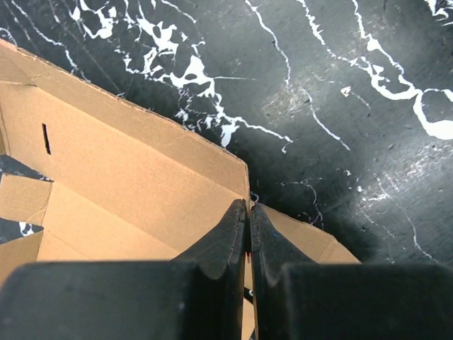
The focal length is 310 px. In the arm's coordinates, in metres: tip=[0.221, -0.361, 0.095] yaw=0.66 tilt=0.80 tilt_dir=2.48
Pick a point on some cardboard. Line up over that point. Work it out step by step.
Cardboard: at (141, 191)
Going straight down, the gripper lands at: (273, 186)
Gap right in the picture ≈ -0.091 m
Gap up in the picture ≈ -0.004 m
Picture right, in the arm's axes = (cos(yaw), sin(yaw)) = (cos(0.66), sin(0.66)) = (0.790, 0.613)
Picture up, in the arm's axes = (-sin(yaw), cos(yaw)) = (-0.613, 0.790)
Move = gap right × picture right + gap up × picture up = -0.091 × (0.790, 0.613) + (-0.004) × (-0.613, 0.790) = (-0.069, -0.059) m
Goal = tip + move = (0.221, -0.361) + (-0.069, -0.059) = (0.152, -0.420) m
Distance to move = √((-0.069)² + (-0.059)²) = 0.091 m
Lined up before moving (within 0.02 m)? 0.091 ≥ 0.02, so no
